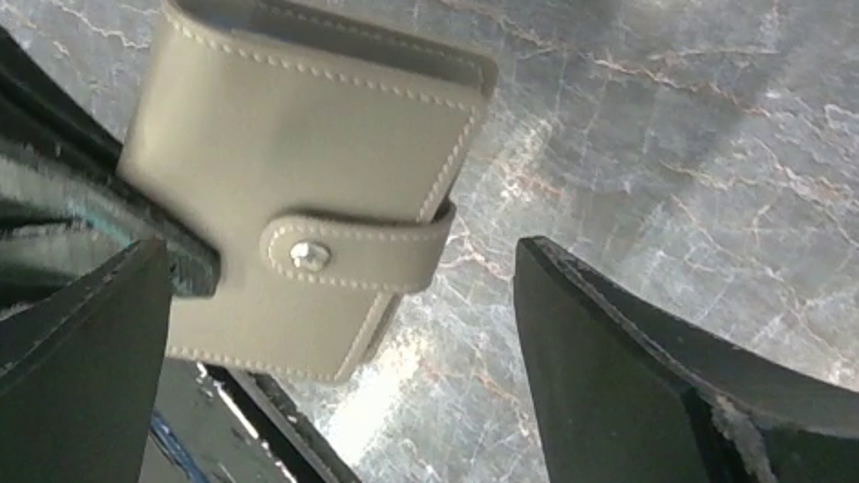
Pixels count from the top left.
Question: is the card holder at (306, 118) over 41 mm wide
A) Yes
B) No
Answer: A

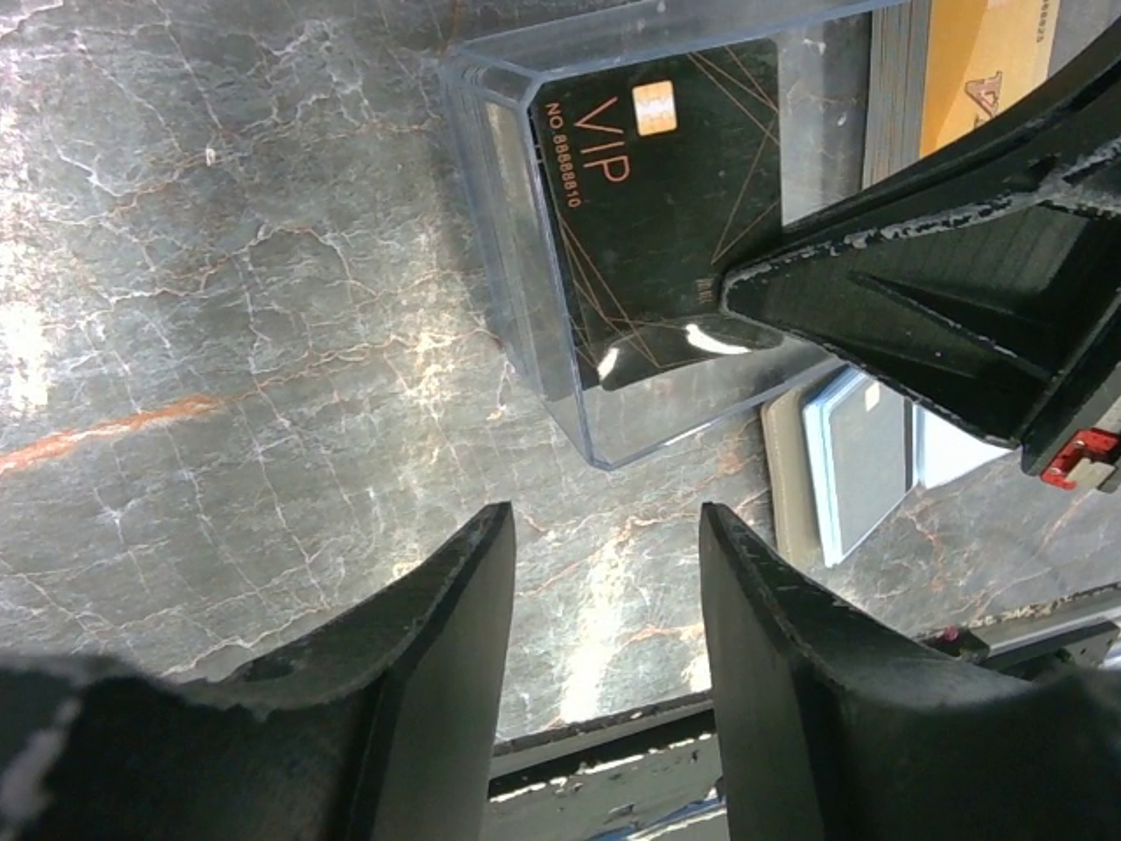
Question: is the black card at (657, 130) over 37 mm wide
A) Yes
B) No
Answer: A

